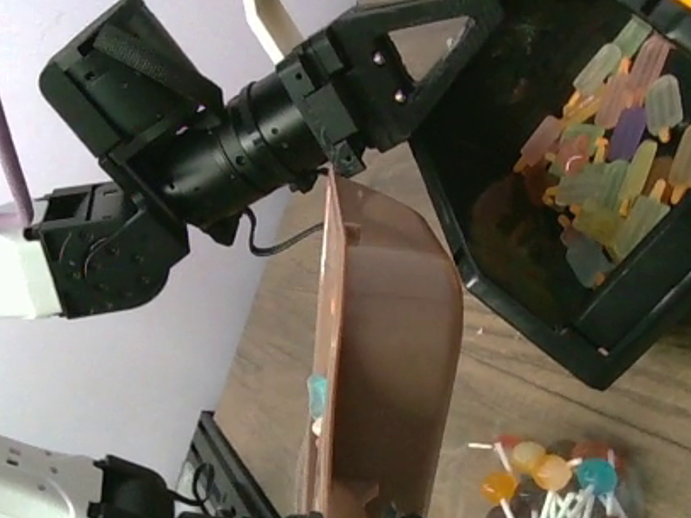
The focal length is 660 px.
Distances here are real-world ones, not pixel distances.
What's the as-the-crow-flies distance from the point at (566, 396) to the point at (141, 45)? Answer: Roughly 0.268 m in a straight line.
What's the as-the-crow-flies distance from the point at (549, 491) to the point at (267, 238)? Answer: Roughly 0.595 m in a straight line.
What's the as-the-crow-flies distance from the point at (503, 374) to the point at (89, 29)? Answer: Roughly 0.277 m in a straight line.
Can you tell how far the point at (89, 29) is from the camera? Answer: Close to 0.342 m.
